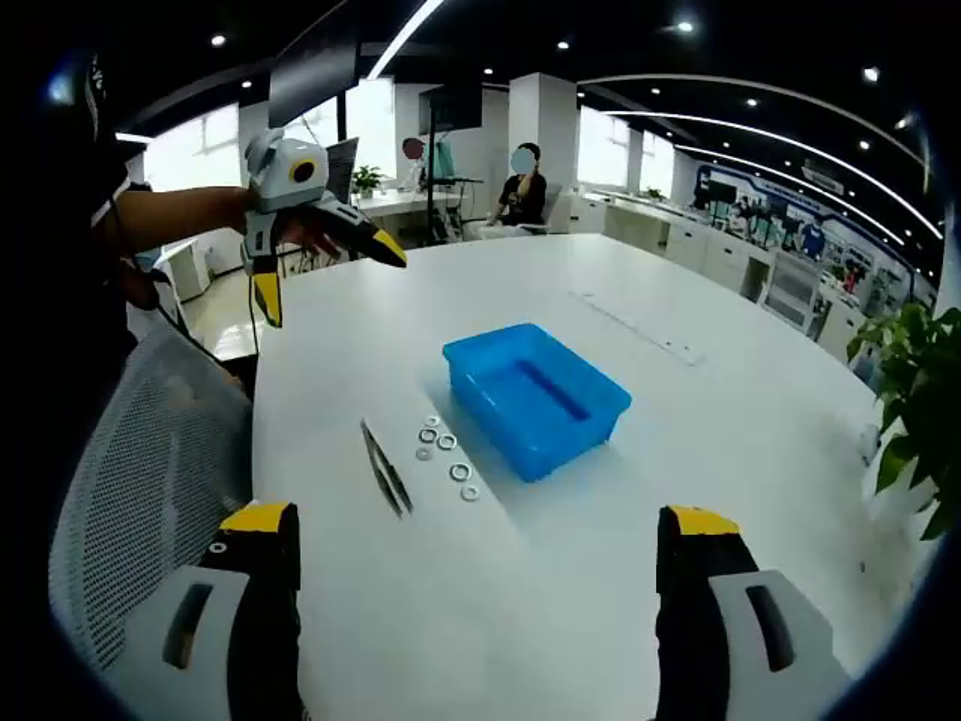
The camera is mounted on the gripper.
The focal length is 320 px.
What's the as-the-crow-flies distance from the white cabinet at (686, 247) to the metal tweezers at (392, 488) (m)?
They're about 2.761 m apart.
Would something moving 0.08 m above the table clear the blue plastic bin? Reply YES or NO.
YES
